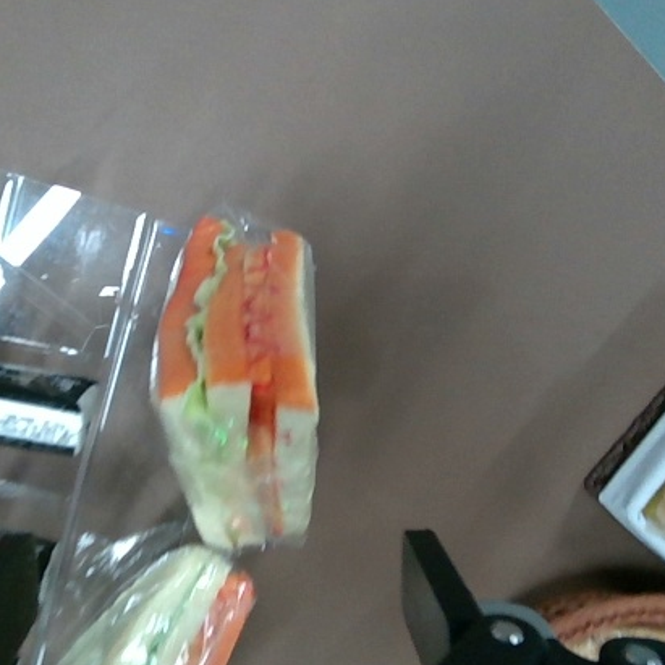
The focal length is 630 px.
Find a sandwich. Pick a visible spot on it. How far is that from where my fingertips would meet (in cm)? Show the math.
Where the fingertips would meet: at (225, 537), depth ≈ 15.5 cm
Sandwich: at (233, 363), depth ≈ 18.5 cm
Forward = object depth − fingertip depth = 18.5 − 15.5 = 3.0 cm
Right of the fingertips ≈ 0.1 cm
Down from the fingertips ≈ -4.1 cm
Straight-line distance = √(forward² + right² + down²) = √(3.0² + 0.1² + (-4.1)²) = 5.1 cm
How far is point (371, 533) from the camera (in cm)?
46.7
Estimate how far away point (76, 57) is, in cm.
39.4
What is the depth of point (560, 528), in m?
0.484
